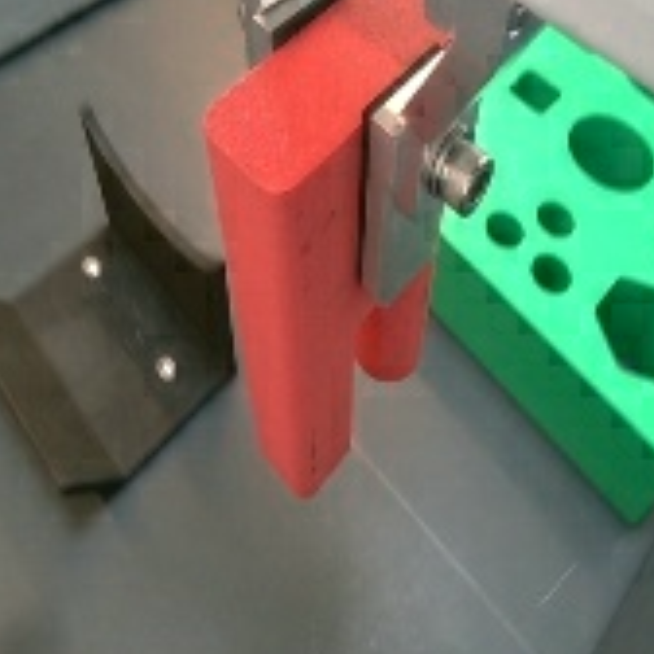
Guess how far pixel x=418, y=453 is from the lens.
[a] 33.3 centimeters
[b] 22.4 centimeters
[a] 33.3 centimeters
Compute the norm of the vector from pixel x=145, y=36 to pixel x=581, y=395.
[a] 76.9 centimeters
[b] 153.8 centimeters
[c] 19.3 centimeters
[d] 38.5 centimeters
[d] 38.5 centimeters
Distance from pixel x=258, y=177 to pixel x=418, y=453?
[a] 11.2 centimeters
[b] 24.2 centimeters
[b] 24.2 centimeters
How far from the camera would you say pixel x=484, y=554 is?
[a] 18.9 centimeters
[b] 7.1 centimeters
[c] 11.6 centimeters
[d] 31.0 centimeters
[d] 31.0 centimeters
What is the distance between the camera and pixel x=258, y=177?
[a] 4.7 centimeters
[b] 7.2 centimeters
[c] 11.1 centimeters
[c] 11.1 centimeters
